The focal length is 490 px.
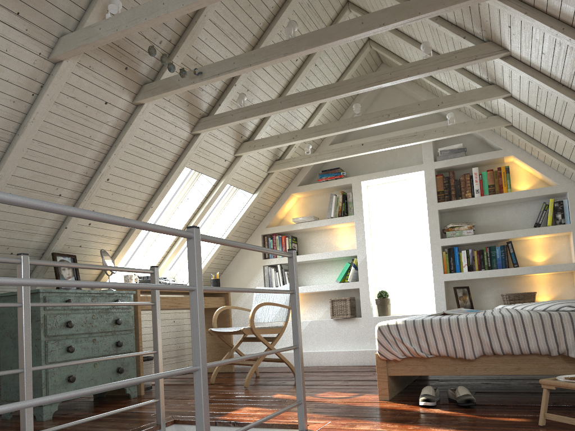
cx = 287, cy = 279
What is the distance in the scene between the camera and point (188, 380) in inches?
173

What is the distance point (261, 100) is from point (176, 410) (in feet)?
7.98

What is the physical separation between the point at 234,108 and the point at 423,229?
222 centimetres

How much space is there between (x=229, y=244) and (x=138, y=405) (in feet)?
3.66

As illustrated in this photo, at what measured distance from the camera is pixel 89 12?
244 centimetres

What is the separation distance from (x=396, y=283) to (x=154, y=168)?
2.66 m

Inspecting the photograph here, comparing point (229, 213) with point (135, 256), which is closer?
point (135, 256)

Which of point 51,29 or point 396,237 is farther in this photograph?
point 396,237

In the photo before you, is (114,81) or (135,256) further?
(135,256)

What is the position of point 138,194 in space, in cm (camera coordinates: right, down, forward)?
(-109, -63, 363)

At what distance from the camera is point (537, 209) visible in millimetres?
4342

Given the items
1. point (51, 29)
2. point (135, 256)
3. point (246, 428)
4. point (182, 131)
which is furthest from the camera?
point (135, 256)

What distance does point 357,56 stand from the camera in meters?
4.37

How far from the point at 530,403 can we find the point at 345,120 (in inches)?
91.7

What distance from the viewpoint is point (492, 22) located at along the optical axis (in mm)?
2523

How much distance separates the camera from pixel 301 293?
5.09 metres

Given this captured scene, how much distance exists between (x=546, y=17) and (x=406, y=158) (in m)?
2.72

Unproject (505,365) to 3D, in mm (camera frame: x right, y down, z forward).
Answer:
(1135, 449, 2576)

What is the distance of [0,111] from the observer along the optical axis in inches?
98.2

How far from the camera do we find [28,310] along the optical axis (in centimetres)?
191

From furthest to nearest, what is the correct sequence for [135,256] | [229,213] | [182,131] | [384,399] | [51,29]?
[229,213] → [135,256] → [182,131] → [384,399] → [51,29]

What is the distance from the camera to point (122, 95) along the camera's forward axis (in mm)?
2937

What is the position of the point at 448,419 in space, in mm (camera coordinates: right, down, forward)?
(740, 642, 2264)
